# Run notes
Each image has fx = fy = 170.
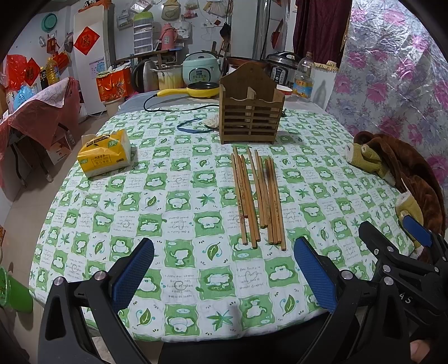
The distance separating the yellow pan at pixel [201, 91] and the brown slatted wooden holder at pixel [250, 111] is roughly sixteen inches.
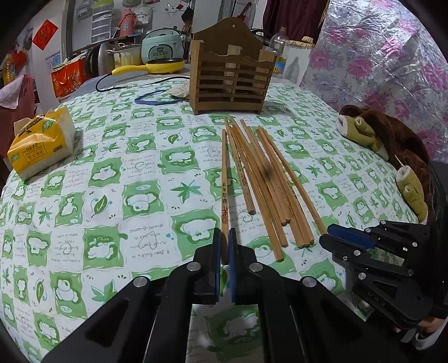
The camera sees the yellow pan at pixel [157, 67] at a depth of eighteen inches.
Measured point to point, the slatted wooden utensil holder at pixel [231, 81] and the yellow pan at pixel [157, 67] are sixteen inches apart.
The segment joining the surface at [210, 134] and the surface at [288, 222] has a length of seven inches.
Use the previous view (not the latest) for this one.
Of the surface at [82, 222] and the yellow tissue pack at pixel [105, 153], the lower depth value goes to the surface at [82, 222].
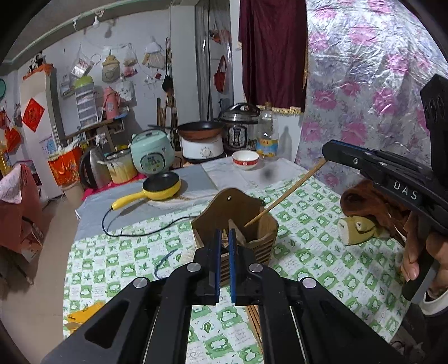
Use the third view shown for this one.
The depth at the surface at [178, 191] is twenty-six inches.
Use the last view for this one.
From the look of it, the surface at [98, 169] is twenty-nine inches from the camera.
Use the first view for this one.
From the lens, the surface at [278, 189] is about thirteen inches away.
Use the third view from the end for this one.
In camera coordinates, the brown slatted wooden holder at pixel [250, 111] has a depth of fourteen inches.
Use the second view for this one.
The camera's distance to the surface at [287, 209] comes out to seven inches.
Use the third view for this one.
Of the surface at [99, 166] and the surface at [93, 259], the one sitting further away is the surface at [99, 166].
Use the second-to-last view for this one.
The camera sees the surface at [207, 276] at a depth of three inches.
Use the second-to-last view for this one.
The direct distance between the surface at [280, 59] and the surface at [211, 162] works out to thirty-one inches.
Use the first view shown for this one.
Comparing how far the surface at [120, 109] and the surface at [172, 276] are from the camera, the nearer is the surface at [172, 276].
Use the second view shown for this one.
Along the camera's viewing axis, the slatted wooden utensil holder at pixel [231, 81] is ten inches out.
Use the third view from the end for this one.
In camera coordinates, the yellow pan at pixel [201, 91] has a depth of twenty-five inches.
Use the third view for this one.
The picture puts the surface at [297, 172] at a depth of twenty-eight inches.
